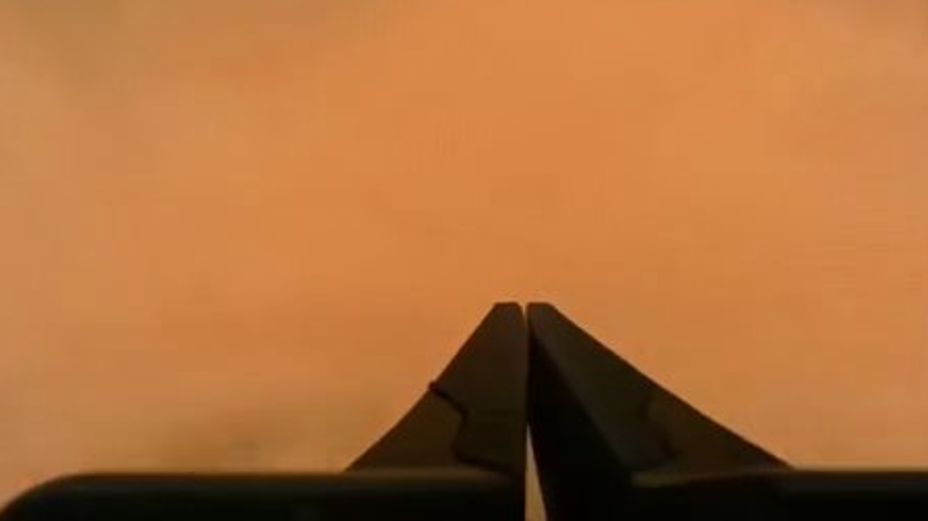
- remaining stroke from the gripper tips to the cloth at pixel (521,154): 59 mm.
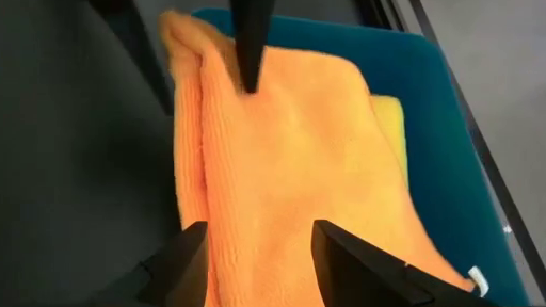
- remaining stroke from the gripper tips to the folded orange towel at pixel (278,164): 67 mm.
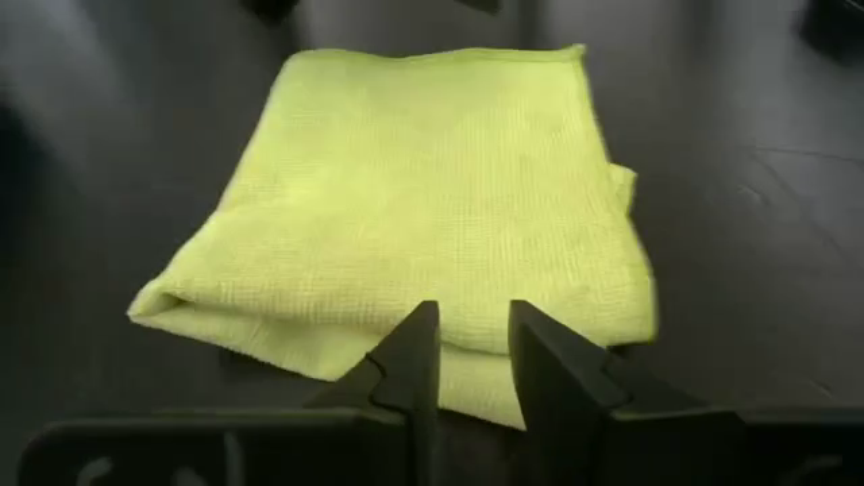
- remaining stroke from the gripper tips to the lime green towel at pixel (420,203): 95 mm.
